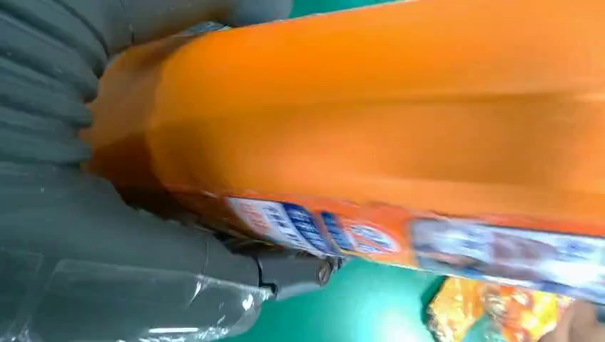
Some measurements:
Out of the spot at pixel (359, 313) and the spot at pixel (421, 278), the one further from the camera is the spot at pixel (421, 278).
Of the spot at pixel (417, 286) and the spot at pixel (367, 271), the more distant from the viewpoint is the spot at pixel (417, 286).
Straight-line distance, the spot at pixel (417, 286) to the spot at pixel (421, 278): 1 cm.
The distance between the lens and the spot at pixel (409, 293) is 35 cm.
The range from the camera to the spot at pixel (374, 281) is 31 cm.
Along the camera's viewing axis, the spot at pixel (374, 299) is 32 cm out.
